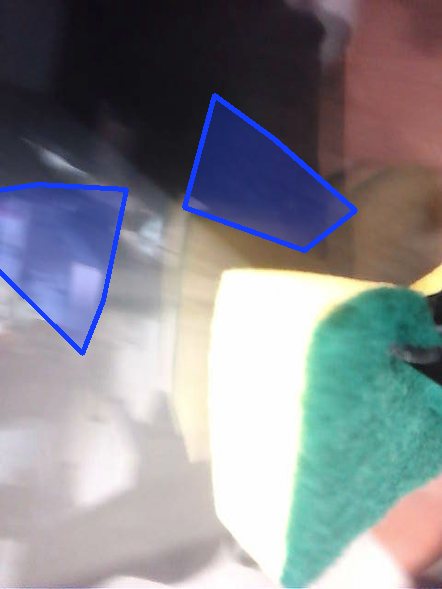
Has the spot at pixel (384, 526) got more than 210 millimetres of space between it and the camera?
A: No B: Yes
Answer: B: Yes
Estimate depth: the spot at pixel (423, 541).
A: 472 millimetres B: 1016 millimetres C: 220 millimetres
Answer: A: 472 millimetres
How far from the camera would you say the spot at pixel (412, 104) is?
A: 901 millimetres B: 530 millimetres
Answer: B: 530 millimetres
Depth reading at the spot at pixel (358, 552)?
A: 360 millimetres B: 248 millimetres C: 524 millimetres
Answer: C: 524 millimetres
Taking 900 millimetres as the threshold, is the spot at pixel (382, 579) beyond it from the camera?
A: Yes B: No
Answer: B: No
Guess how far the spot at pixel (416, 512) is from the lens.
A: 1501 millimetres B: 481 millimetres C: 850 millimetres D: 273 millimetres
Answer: B: 481 millimetres
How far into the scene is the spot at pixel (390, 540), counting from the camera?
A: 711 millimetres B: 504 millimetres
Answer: B: 504 millimetres
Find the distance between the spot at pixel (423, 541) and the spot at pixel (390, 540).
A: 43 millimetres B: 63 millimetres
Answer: A: 43 millimetres
